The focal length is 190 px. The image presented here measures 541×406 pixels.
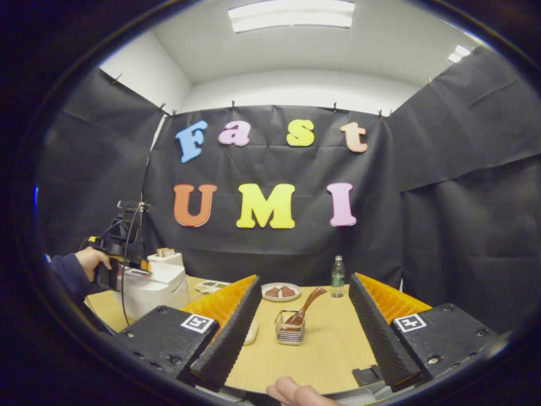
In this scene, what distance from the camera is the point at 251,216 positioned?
108.6cm

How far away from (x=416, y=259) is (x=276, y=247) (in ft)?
2.835

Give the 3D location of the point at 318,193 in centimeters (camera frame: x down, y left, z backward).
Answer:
(-6.9, -29.2, -107.3)

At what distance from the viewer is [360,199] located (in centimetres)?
101.6

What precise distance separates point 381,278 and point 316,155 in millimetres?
1034

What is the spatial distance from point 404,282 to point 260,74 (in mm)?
2789

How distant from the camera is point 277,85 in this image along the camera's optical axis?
1621 mm

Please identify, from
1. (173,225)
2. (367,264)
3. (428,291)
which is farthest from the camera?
(173,225)

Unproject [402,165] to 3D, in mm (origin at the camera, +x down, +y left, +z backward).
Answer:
(-297, -865, -946)

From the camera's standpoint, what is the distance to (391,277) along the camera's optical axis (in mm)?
898

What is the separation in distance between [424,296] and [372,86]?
237.7 centimetres

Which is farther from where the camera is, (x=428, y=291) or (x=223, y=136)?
(x=223, y=136)

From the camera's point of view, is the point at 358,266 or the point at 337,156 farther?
the point at 337,156

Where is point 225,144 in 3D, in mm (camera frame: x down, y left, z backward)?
(-455, 324, -1168)

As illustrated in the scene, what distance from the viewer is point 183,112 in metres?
1.222

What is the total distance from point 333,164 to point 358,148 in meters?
0.239

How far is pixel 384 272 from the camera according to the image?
920mm

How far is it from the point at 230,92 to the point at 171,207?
159.6cm

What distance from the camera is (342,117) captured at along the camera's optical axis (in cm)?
114.9

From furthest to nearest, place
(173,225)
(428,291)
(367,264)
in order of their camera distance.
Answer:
(173,225)
(367,264)
(428,291)

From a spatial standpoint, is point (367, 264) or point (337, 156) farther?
point (337, 156)

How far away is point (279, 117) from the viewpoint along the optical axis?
3.852 ft

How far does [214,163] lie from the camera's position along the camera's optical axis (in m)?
1.153
